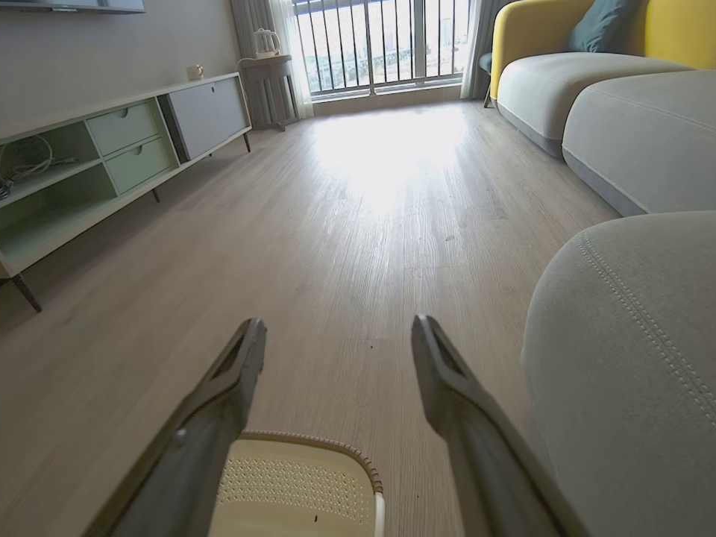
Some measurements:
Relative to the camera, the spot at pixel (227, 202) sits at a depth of 1.76 metres.
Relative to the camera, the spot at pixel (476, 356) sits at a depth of 0.76 metres.
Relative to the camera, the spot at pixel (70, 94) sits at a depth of 1.55 metres.
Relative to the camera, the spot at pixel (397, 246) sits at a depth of 1.18 metres.
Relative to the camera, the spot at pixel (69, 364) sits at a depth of 0.87 metres.
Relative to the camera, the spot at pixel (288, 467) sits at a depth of 0.43 metres.
